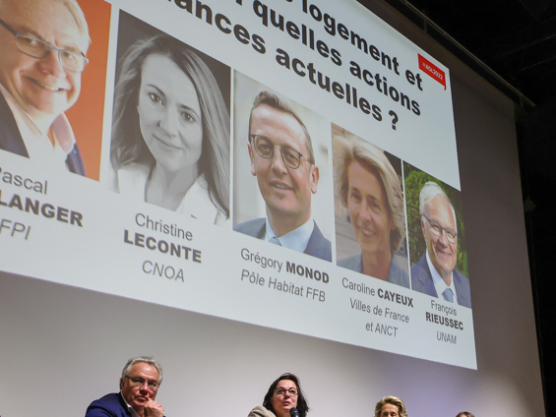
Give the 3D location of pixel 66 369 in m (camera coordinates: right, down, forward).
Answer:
(-0.86, 0.66, 3.11)

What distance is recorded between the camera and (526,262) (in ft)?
21.6

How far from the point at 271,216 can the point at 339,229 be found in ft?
1.84

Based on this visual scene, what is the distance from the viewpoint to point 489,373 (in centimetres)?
550

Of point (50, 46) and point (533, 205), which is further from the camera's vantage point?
point (533, 205)

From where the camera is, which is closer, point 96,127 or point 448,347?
point 96,127

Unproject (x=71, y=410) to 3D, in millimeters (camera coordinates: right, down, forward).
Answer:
(-841, 830, 3086)

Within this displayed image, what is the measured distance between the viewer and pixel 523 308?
6.27m

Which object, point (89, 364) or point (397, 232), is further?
point (397, 232)

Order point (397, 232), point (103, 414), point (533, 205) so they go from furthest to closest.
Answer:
1. point (533, 205)
2. point (397, 232)
3. point (103, 414)

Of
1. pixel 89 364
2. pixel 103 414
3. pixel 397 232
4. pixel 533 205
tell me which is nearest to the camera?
pixel 103 414

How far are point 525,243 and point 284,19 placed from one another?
338 cm

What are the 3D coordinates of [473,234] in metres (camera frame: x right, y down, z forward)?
(1.57, 0.21, 5.83)

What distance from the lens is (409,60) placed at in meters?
5.62

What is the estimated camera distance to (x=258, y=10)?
4387mm

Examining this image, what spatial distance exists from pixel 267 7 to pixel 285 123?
72cm

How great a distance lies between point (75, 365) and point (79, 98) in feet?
3.73

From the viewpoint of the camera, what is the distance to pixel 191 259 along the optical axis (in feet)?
11.6

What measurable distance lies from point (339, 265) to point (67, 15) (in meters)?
1.91

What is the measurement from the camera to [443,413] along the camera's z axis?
16.1 feet

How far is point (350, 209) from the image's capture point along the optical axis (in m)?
4.49

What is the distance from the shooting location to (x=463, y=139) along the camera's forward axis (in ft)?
20.0

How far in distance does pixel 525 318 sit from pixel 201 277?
375cm
